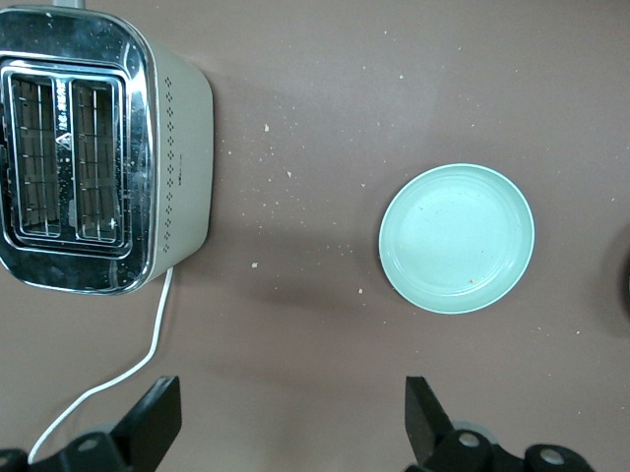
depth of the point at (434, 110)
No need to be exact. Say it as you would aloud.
forty-eight centimetres
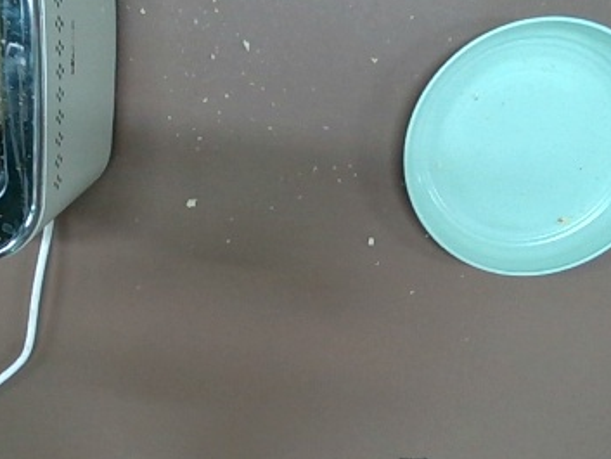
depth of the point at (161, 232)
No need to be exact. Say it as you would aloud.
fifty-six centimetres
